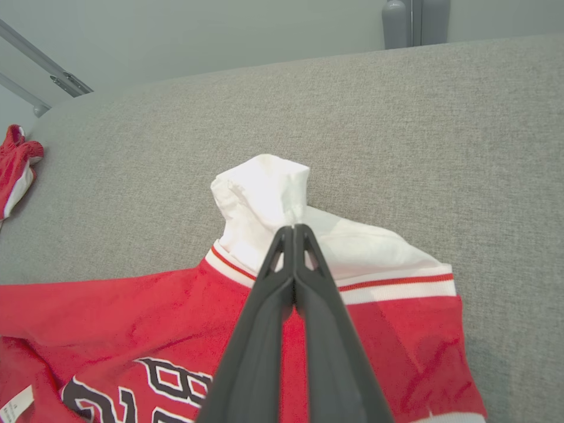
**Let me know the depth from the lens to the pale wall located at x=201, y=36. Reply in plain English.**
The pale wall located at x=201, y=36 lies at roughly 64.2 centimetres from the camera.

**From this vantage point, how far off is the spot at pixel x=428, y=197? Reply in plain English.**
The spot at pixel x=428, y=197 appears at a camera distance of 19.6 centimetres.

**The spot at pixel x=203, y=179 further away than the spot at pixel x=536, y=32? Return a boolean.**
false

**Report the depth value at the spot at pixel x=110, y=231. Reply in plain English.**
Measured from the camera, the spot at pixel x=110, y=231 is 29.9 centimetres away.

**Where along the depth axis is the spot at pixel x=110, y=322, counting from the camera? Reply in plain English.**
The spot at pixel x=110, y=322 sits 21.5 centimetres from the camera.

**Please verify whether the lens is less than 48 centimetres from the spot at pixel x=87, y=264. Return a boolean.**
true

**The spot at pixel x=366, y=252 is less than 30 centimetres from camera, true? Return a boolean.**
true

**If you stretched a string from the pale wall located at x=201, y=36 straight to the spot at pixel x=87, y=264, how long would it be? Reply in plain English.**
Straight-line distance, the pale wall located at x=201, y=36 to the spot at pixel x=87, y=264: 56.8 centimetres.

